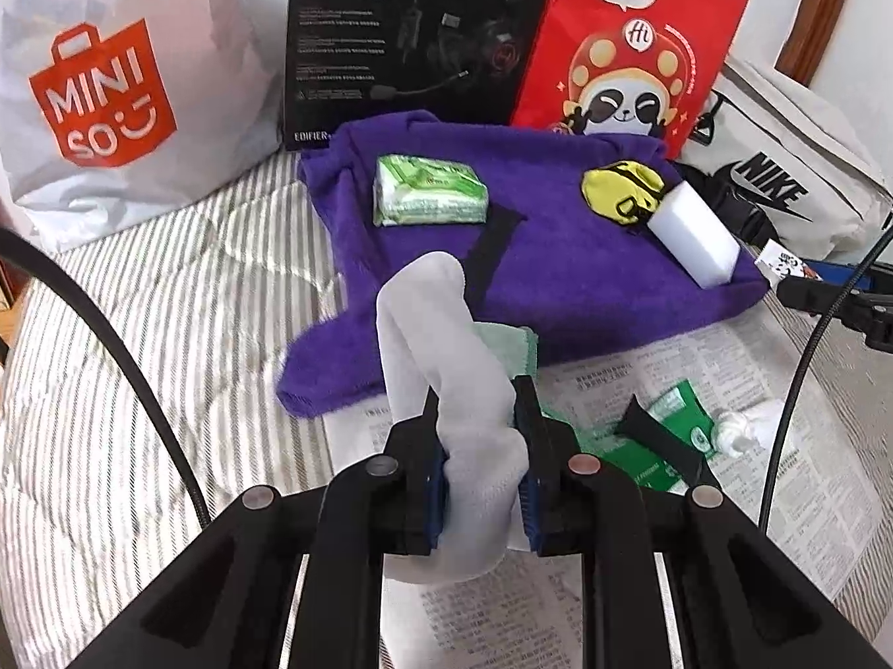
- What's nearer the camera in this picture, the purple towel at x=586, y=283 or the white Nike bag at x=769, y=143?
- The purple towel.
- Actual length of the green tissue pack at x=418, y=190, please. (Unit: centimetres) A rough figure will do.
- 8 cm.
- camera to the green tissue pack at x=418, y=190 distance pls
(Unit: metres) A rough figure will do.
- 0.27 m.
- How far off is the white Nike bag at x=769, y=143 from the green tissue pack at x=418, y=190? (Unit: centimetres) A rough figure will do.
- 42 cm.
